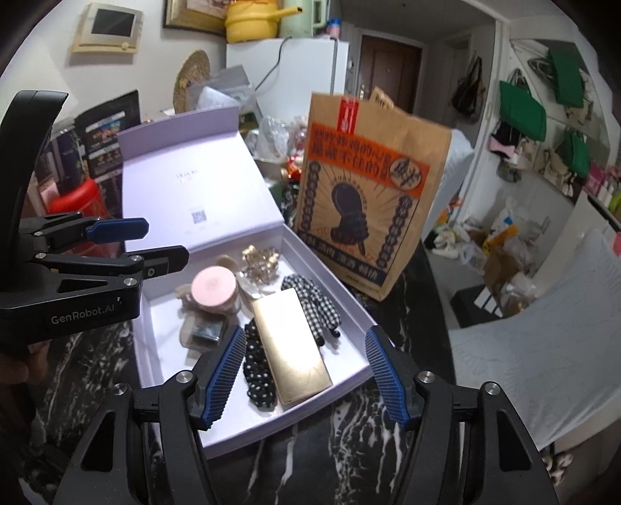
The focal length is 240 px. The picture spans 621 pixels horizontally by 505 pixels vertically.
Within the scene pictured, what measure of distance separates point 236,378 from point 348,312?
0.140 metres

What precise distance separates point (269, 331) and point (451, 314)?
133.5 cm

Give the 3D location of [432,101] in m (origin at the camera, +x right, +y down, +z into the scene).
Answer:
(1.625, -2.092, 2.213)

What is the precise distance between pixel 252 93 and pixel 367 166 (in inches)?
17.56

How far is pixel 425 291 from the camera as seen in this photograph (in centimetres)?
33.4

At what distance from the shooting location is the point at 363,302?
1.027ft

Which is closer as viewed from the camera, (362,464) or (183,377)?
(183,377)

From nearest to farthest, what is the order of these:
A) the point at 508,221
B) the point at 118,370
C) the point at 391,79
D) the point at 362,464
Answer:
the point at 362,464 < the point at 118,370 < the point at 508,221 < the point at 391,79

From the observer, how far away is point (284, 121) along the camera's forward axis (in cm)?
87.0

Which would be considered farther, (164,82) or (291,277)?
(164,82)

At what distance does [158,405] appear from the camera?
2.28 inches

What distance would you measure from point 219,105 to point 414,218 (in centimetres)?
49.4

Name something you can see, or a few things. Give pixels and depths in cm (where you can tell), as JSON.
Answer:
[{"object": "white refrigerator", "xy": [287, 74], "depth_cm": 73.1}, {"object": "yellow enamel pot", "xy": [252, 19]}, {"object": "round woven mat", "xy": [192, 79], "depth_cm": 48.4}, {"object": "dark brown door", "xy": [390, 74], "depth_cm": 255.4}]

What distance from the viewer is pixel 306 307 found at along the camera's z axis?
0.252 m

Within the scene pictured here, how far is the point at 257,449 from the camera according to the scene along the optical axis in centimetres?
17.2

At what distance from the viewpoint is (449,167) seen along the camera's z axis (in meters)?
0.404

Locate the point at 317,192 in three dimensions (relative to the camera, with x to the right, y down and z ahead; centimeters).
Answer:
(1.4, -9.0, 28.7)

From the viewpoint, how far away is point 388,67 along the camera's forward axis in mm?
2491
